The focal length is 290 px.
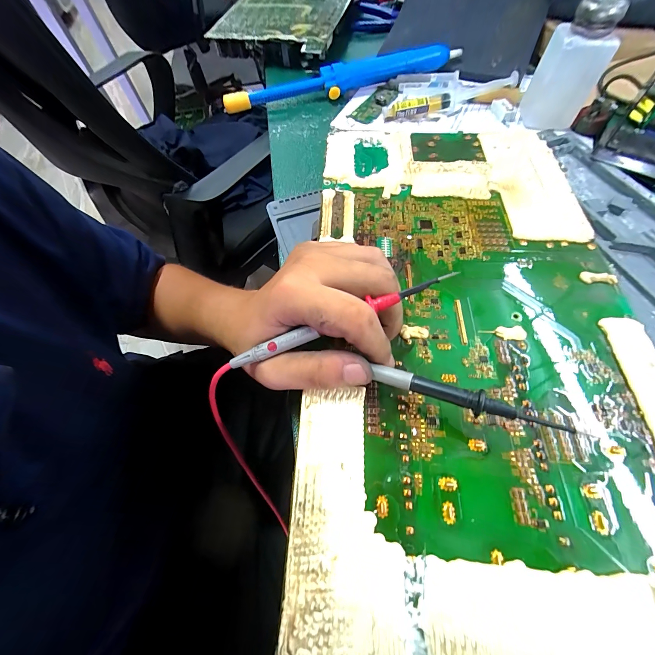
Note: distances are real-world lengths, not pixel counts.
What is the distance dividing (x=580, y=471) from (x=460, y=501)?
0.064 m

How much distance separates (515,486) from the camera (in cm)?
14.3

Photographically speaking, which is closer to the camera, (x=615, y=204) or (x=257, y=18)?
(x=615, y=204)

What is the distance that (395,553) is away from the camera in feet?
0.430

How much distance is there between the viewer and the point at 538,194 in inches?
9.58

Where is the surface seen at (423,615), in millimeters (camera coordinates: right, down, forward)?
(40, 119, 121)

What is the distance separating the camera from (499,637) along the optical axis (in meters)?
0.116

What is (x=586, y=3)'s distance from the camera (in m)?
0.279

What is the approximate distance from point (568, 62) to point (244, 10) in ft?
1.714

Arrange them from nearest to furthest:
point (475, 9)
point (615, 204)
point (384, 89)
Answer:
point (615, 204), point (384, 89), point (475, 9)

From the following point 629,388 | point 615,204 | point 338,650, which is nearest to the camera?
point 338,650

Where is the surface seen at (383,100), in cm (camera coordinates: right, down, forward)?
(7.5, -30.6, 39.3)

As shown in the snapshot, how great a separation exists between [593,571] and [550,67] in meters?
0.447

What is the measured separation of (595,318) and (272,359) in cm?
20.5

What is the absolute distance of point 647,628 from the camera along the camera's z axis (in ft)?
0.381

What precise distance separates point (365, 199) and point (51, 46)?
0.415 metres

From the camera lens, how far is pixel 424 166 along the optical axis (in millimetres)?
266

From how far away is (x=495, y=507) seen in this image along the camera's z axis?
0.140 metres

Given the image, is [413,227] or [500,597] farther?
[413,227]

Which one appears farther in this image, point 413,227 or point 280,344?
point 413,227

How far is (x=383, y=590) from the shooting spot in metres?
0.125

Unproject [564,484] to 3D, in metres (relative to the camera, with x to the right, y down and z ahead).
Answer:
(0.116, 0.077, 0.143)

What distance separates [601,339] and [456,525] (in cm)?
14.5
